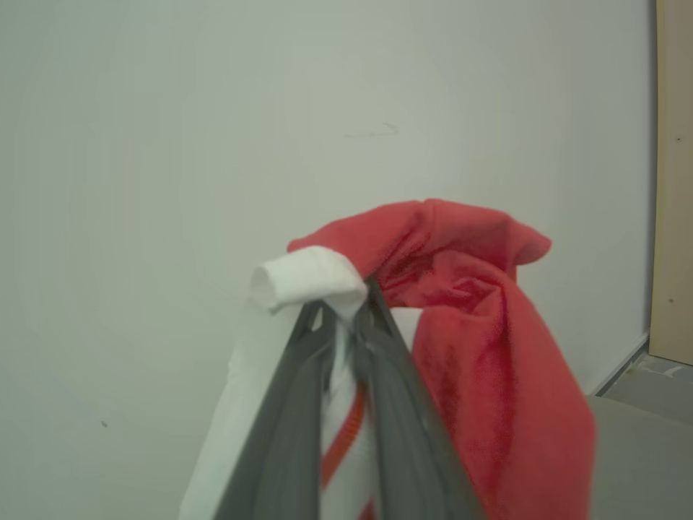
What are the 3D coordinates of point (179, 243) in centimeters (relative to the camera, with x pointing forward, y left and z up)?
(34.7, 16.8, 1.7)

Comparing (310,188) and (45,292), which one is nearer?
(45,292)

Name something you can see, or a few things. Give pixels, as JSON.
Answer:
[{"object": "garment", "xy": [475, 339]}]

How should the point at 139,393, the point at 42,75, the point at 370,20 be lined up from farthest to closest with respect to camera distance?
the point at 370,20, the point at 139,393, the point at 42,75

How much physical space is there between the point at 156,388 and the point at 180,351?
0.165 ft

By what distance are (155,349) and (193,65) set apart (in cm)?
29.7

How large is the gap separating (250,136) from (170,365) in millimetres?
270

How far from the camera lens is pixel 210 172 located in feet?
1.16

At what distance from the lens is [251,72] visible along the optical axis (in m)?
0.37

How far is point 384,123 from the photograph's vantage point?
1.552 feet

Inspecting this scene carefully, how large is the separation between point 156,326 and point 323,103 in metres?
0.32

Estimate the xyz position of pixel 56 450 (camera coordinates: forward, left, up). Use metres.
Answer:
(0.327, 0.297, -0.195)

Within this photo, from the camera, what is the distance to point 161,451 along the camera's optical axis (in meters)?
0.39

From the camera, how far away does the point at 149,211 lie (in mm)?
326

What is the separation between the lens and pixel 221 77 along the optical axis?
0.35 meters

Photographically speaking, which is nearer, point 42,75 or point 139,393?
point 42,75

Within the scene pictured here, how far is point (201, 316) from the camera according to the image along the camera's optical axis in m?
0.38

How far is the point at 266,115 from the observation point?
0.38 m
